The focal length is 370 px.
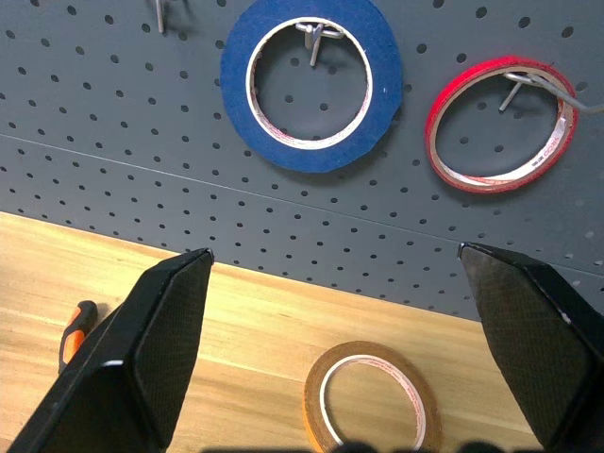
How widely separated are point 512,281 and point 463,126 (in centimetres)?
18.9

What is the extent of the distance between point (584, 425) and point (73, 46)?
322mm

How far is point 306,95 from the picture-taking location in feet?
0.81

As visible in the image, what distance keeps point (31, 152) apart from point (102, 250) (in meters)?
0.11

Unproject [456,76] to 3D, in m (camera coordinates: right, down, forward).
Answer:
(0.096, -0.090, 0.223)

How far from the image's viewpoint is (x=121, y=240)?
339mm

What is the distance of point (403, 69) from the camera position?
0.737ft

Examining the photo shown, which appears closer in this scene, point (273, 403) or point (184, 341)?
point (184, 341)

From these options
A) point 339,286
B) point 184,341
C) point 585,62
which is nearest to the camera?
point 184,341

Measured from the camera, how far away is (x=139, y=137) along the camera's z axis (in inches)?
11.71

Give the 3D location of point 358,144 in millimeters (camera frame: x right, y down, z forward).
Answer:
(41, -55, 253)

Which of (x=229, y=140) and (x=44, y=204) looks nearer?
(x=229, y=140)

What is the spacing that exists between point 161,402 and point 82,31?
0.887 ft

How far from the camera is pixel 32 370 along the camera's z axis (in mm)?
271

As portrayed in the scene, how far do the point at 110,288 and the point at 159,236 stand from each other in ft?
0.23

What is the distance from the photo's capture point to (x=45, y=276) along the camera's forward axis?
0.32m

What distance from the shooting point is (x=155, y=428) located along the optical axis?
67mm

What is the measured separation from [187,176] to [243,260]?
0.318 feet

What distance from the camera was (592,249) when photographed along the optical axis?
0.29 metres

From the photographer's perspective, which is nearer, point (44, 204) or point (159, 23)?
point (159, 23)

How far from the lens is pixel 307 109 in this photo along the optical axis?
0.828 feet

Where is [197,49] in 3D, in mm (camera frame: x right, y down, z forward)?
(-65, -115, 240)

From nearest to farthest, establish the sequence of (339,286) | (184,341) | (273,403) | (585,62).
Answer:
(184,341) < (585,62) < (273,403) < (339,286)
